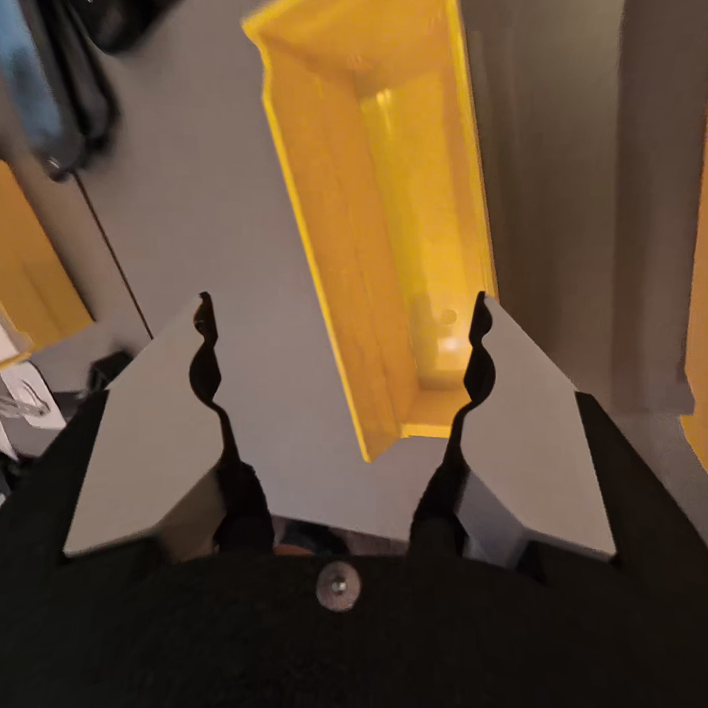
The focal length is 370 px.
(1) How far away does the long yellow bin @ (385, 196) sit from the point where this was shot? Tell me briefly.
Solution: Measured from the camera, the long yellow bin @ (385, 196) is 28.8 cm away.
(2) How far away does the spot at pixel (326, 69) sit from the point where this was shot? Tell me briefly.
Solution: Measured from the camera, the spot at pixel (326, 69) is 23.1 cm away.
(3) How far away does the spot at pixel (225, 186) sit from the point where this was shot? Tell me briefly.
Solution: Measured from the camera, the spot at pixel (225, 186) is 34.9 cm away.
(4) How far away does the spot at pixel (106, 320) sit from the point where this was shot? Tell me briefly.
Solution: Measured from the camera, the spot at pixel (106, 320) is 56.5 cm away.
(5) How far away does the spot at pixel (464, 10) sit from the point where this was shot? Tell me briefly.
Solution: Measured from the camera, the spot at pixel (464, 10) is 21.7 cm away.
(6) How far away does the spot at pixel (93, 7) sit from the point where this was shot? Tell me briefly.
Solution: Measured from the camera, the spot at pixel (93, 7) is 29.0 cm away.
